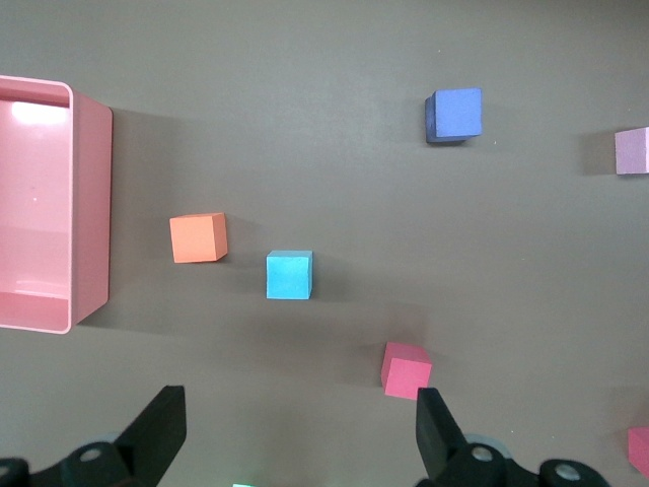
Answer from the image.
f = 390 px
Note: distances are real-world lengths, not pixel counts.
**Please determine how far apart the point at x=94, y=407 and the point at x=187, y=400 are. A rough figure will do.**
0.16 m

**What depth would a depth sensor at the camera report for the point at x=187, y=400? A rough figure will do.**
0.64 m

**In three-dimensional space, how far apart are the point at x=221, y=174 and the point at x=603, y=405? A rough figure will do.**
0.71 m

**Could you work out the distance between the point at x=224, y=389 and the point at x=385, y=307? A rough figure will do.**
0.29 m

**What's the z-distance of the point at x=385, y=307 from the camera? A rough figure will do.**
0.61 m

